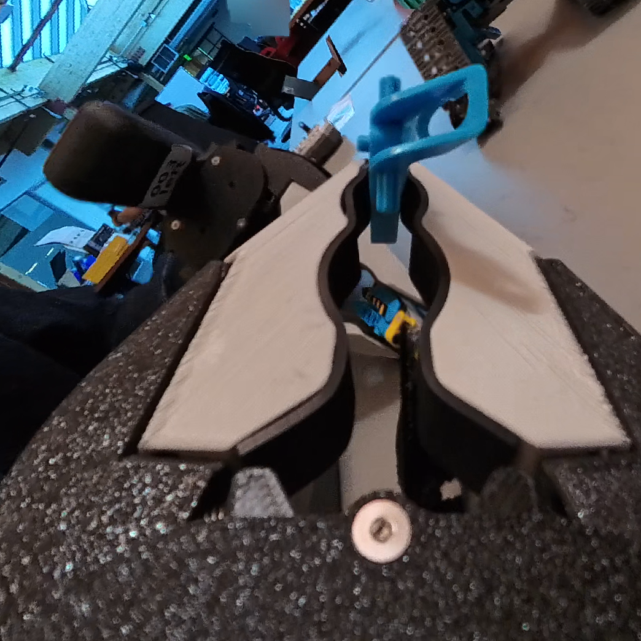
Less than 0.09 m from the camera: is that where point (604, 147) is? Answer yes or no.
No
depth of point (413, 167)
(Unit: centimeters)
11.7 cm
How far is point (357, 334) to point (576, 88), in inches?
7.9 in
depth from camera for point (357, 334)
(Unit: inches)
9.8 in
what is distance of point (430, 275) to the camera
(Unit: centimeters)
9.8 cm
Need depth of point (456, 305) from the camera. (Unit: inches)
3.3 in
